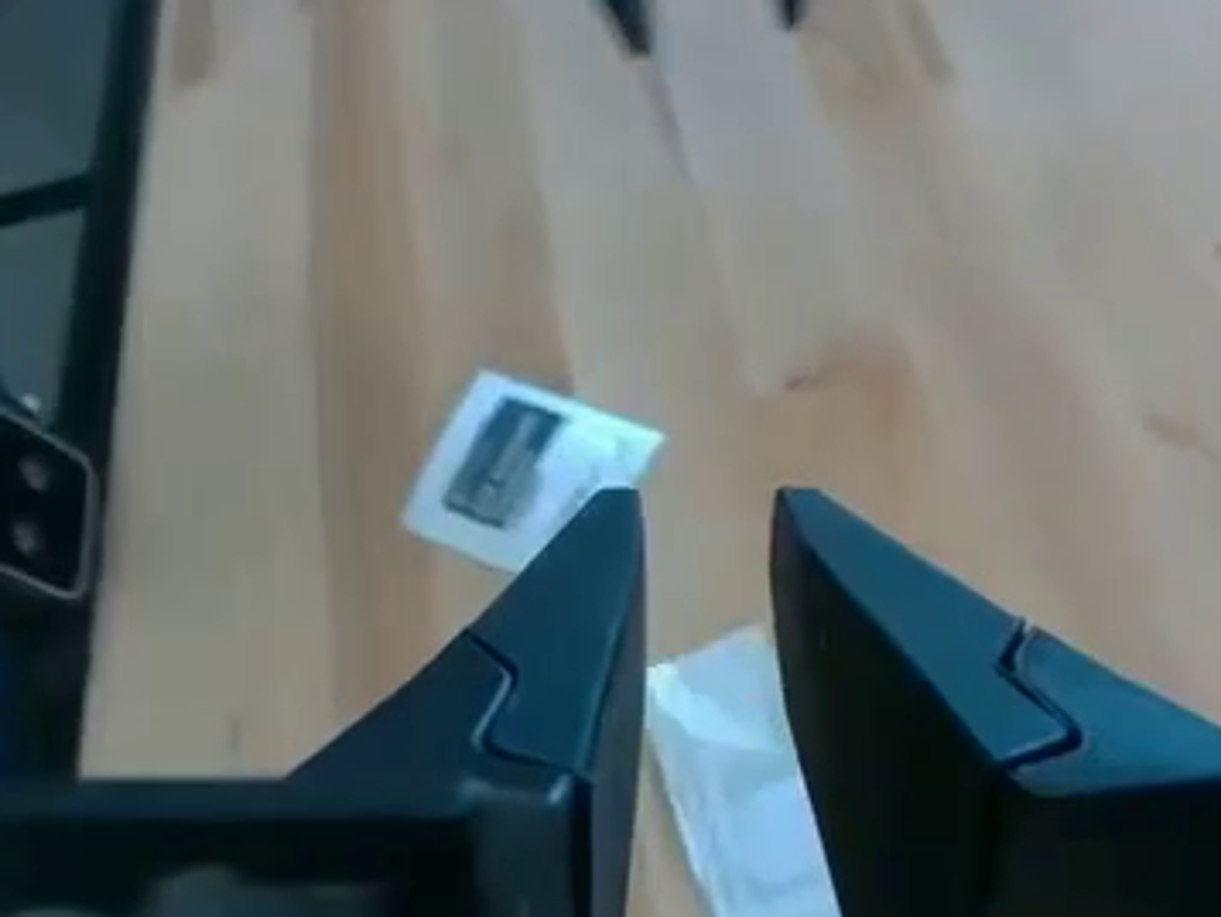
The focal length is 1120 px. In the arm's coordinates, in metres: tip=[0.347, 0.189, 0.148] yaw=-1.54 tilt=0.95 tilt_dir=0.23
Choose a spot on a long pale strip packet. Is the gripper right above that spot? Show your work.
Long pale strip packet: at (733, 754)
Where the gripper would land: (865, 830)
Gap right in the picture ~ -0.027 m
Gap up in the picture ~ 0.017 m
Picture right, in the arm's axes = (cos(yaw), sin(yaw)) = (cos(-1.54), sin(-1.54)) = (0.031, -1.000)
Picture up, in the arm's axes = (-sin(yaw), cos(yaw)) = (1.000, 0.031)
Move = gap right * picture right + gap up * picture up = -0.027 * (0.031, -1.000) + 0.017 * (1.000, 0.031) = (0.016, 0.028) m
New position = tip + move = (0.347, 0.189) + (0.016, 0.028) = (0.363, 0.217) m
Distance to move = sqrt(0.016**2 + 0.028**2) = 0.032 m
Lined up (within 0.02 m)? 0.032 >= 0.02, so no
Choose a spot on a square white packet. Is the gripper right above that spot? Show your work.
Square white packet: at (521, 467)
Where the gripper would land: (865, 830)
Gap right in the picture ~ -0.081 m
Gap up in the picture ~ 0.094 m
Picture right, in the arm's axes = (cos(yaw), sin(yaw)) = (cos(-1.54), sin(-1.54)) = (0.031, -1.000)
Picture up, in the arm's axes = (-sin(yaw), cos(yaw)) = (1.000, 0.031)
Move = gap right * picture right + gap up * picture up = -0.081 * (0.031, -1.000) + 0.094 * (1.000, 0.031) = (0.091, 0.084) m
New position = tip + move = (0.347, 0.189) + (0.091, 0.084) = (0.438, 0.273) m
Distance to move = sqrt(0.091**2 + 0.084**2) = 0.124 m
Lined up (within 0.02 m)? 0.124 >= 0.02, so no
